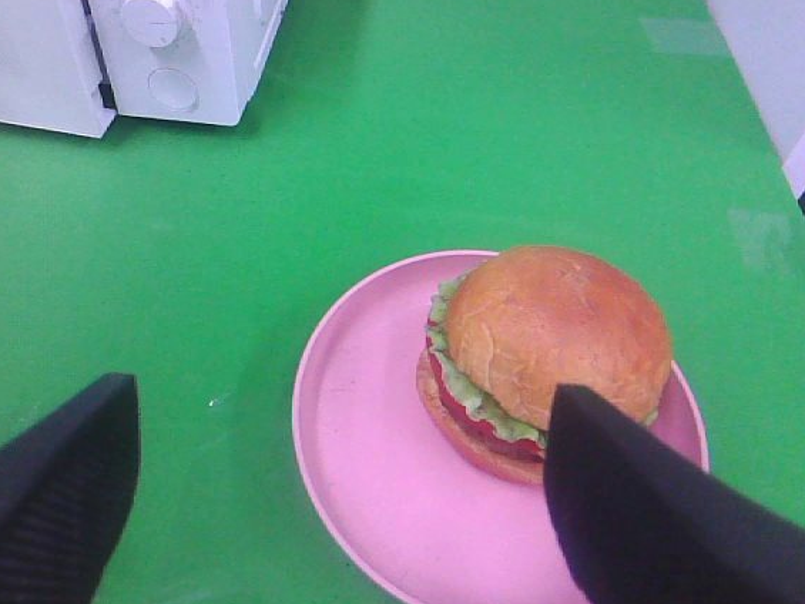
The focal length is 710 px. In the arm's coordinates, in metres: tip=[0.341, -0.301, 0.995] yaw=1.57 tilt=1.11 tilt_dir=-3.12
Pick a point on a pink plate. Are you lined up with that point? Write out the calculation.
Pink plate: at (365, 439)
Spot straight below the gripper: below the image
Error right in the image ≈ 0.005 m
Error up in the image ≈ 0.122 m
Image right, in the arm's axes = (cos(yaw), sin(yaw)) = (cos(1.57), sin(1.57)) = (0.001, 1.000)
Image up, in the arm's axes = (-sin(yaw), cos(yaw)) = (-1.000, 0.001)
Move = error right × image right + error up × image up = 0.005 × (0.001, 1.000) + 0.122 × (-1.000, 0.001) = (-0.122, 0.005) m
New position = tip + move = (0.341, -0.301) + (-0.122, 0.005) = (0.219, -0.296) m
Length of the move = √((-0.122)² + 0.005²) = 0.122 m
Lined up (within 0.02 m)? 0.122 ≥ 0.02, so no
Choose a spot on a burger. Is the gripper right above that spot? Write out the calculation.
Burger: at (549, 348)
Spot straight below the gripper: below the image
Error right in the image ≈ 0.086 m
Error up in the image ≈ 0.119 m
Image right, in the arm's axes = (cos(yaw), sin(yaw)) = (cos(1.57), sin(1.57)) = (0.001, 1.000)
Image up, in the arm's axes = (-sin(yaw), cos(yaw)) = (-1.000, 0.001)
Move = error right × image right + error up × image up = 0.086 × (0.001, 1.000) + 0.119 × (-1.000, 0.001) = (-0.119, 0.086) m
New position = tip + move = (0.341, -0.301) + (-0.119, 0.086) = (0.222, -0.215) m
Length of the move = √((-0.119)² + 0.086²) = 0.147 m
Lined up (within 0.02 m)? 0.147 ≥ 0.02, so no
